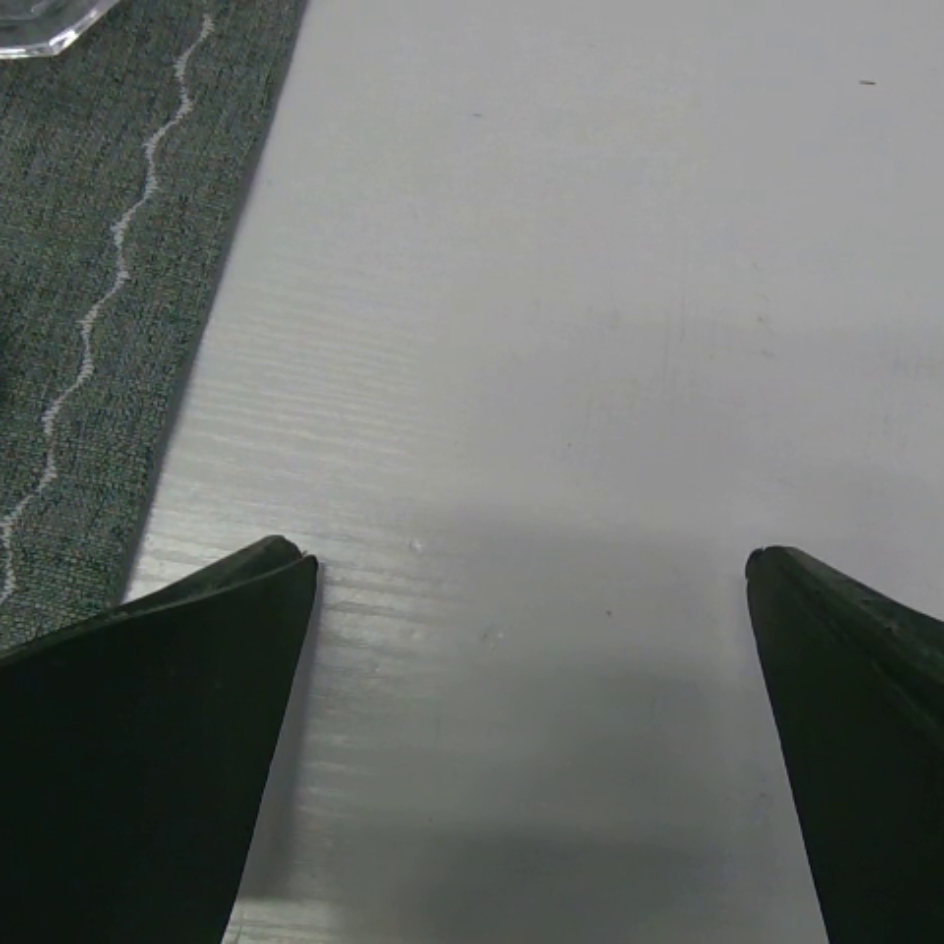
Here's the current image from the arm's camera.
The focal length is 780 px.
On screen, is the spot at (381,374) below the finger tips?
No
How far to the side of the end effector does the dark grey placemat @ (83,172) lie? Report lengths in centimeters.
Left 9.9 centimeters
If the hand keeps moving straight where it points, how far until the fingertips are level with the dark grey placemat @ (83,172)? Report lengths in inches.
3.0 inches
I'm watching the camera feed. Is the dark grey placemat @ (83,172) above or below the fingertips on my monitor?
Above
